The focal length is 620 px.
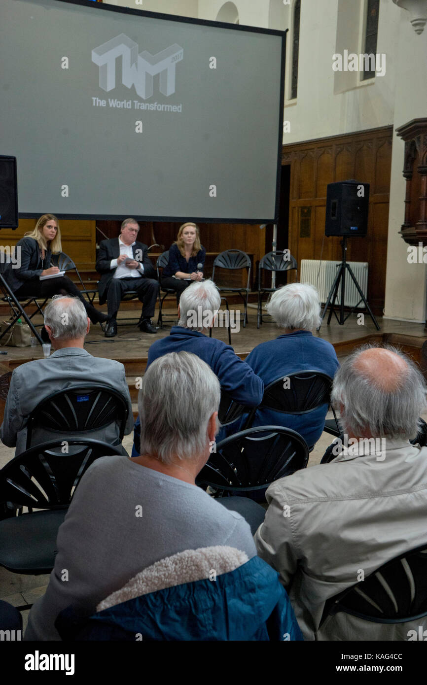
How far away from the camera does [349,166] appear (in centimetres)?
820

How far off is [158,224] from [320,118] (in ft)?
11.3

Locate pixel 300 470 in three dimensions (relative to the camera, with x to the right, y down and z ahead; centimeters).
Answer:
(18, 27, 129)

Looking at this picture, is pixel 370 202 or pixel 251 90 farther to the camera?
pixel 370 202

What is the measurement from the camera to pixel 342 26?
26.3 ft

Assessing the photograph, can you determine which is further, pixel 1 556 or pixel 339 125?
pixel 339 125

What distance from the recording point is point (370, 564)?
3.95 ft

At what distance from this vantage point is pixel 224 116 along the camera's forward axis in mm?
6684

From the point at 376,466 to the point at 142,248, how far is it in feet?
17.1

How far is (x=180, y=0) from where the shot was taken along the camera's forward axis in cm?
1029

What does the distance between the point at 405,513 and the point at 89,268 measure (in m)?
8.36

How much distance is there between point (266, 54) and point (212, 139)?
1.10 metres

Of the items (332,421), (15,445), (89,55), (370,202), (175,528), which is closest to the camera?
(175,528)

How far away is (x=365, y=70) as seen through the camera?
26.1 ft

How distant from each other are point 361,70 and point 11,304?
224 inches

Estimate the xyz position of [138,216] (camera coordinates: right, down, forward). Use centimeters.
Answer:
(-79, -132, 646)

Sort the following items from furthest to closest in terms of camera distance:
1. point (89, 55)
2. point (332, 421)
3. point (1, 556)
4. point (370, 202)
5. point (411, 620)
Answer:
point (370, 202) > point (89, 55) > point (332, 421) > point (1, 556) > point (411, 620)

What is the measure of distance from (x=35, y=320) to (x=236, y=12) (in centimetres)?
646

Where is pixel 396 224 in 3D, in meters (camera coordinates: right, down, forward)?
(2.19, -1.41, 7.38)

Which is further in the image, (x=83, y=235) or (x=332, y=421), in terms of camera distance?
(x=83, y=235)

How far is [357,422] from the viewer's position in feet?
4.50

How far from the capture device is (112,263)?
5824 mm

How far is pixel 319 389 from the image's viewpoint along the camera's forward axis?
8.57 feet
